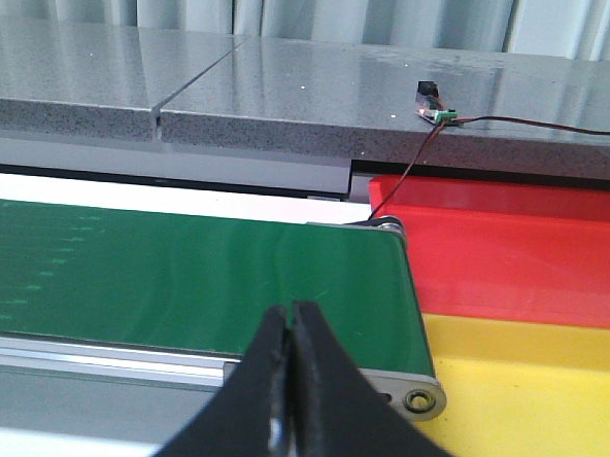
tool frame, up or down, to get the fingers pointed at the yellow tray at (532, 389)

down

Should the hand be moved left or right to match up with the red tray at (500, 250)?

right

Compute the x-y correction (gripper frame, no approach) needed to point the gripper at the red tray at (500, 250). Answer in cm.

right 20.9 centimeters, down 15.2 centimeters

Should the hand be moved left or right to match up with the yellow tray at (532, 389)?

right

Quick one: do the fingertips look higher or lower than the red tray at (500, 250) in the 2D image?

lower

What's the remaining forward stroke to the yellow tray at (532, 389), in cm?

about 18.3 centimeters

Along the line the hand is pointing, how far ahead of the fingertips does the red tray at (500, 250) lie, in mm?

about 368 millimeters

